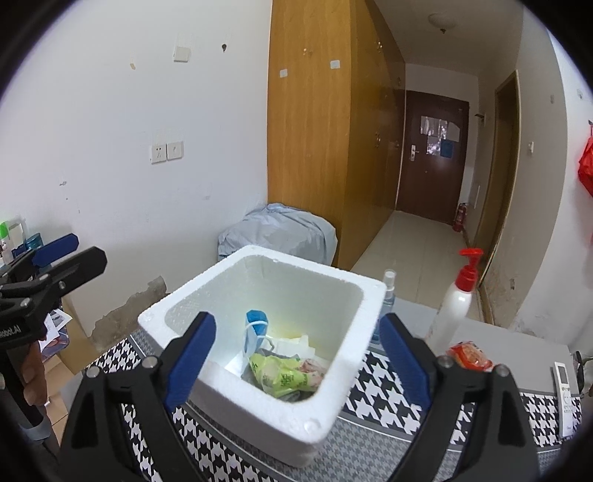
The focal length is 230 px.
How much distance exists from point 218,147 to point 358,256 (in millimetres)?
1497

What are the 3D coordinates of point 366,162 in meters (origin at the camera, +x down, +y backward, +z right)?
(-0.662, -1.539, 0.517)

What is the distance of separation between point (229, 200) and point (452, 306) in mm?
1314

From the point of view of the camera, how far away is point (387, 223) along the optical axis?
2966 millimetres

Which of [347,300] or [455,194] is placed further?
[455,194]

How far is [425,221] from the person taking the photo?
10.130 feet

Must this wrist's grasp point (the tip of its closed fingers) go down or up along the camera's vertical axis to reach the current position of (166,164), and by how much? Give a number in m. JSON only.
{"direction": "up", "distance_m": 0.454}

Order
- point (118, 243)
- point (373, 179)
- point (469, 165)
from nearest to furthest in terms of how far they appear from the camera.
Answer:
point (118, 243), point (373, 179), point (469, 165)

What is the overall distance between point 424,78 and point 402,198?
83.12 inches

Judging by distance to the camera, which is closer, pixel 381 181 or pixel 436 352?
pixel 436 352

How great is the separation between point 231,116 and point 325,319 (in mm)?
1290

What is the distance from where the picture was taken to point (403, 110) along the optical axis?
2.647m

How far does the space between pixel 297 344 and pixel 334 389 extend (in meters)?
0.166

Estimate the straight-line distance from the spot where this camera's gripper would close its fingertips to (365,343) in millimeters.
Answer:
64

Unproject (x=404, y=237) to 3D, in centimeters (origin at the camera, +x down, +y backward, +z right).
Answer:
(-17.7, -255.2, 130.6)

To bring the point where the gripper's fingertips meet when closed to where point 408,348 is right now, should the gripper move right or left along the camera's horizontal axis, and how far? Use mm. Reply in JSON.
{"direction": "right", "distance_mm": 43}

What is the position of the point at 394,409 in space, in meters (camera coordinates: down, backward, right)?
(0.212, -0.231, 0.131)

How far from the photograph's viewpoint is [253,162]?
139.4 cm

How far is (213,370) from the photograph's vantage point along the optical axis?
0.421 ft

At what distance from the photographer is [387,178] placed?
2391 millimetres

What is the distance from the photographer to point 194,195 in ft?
3.608

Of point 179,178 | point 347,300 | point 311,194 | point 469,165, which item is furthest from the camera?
point 469,165

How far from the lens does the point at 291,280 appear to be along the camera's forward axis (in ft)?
0.855

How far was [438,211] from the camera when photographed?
3104 millimetres

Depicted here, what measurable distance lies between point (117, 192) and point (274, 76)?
3.946 feet

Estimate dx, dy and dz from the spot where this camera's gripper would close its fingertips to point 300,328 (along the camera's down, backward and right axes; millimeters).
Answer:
(63, -157, 3)

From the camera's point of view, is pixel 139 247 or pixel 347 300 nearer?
pixel 347 300
